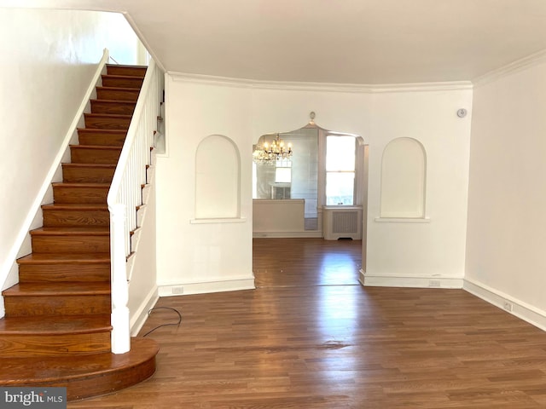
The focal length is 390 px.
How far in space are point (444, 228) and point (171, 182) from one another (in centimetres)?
364

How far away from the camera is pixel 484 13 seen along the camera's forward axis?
2967 millimetres

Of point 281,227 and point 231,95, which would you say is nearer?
point 231,95

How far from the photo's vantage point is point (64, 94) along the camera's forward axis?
14.3 feet

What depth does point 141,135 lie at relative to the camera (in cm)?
398

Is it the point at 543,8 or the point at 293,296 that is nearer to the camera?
the point at 543,8

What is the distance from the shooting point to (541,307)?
13.0 feet

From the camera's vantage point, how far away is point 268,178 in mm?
10484

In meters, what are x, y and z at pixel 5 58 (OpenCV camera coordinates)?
(-2.10, -1.15, 3.10)

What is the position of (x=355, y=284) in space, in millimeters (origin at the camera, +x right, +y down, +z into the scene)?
(1162, 1126, 5566)

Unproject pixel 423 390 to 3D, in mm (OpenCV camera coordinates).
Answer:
(1053, 1304, 2758)

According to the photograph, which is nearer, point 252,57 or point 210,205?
point 252,57

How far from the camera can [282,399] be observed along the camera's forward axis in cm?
263

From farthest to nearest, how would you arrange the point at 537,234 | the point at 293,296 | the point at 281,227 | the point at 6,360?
the point at 281,227 → the point at 293,296 → the point at 537,234 → the point at 6,360

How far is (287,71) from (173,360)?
3.31m

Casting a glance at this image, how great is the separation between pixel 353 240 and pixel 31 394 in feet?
26.2

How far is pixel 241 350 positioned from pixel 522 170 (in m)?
3.46

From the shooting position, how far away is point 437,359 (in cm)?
323

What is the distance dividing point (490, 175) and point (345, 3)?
3055 mm

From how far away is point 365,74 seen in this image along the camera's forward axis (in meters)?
4.72

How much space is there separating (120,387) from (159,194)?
2588 mm

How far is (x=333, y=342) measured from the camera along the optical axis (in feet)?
11.6

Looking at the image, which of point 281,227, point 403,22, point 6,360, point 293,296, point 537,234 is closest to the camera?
point 6,360
